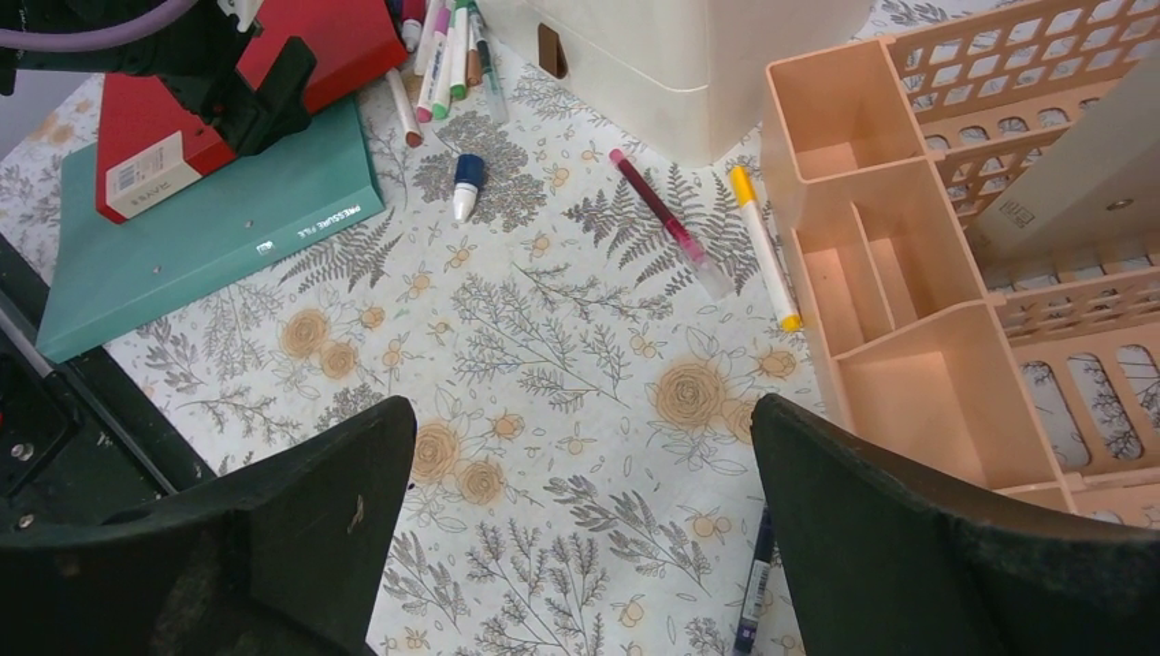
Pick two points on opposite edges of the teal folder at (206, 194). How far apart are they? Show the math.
Real size ≈ 29.9 cm
Edge pixels: (57, 262), (360, 125)
Apparent size = √((360 − 57)² + (262 − 125)²) = 333 px
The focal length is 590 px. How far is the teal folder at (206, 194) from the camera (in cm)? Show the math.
Depth = focal length × real size / apparent size = 590 × 29.9 / 333 = 53.0 cm
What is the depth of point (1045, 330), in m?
0.304
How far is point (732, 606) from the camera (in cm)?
31.6
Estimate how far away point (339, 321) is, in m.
0.442
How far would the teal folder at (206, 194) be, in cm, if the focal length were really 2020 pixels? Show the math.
Depth = focal length × real size / apparent size = 2020 × 29.9 / 333 = 181.4 cm
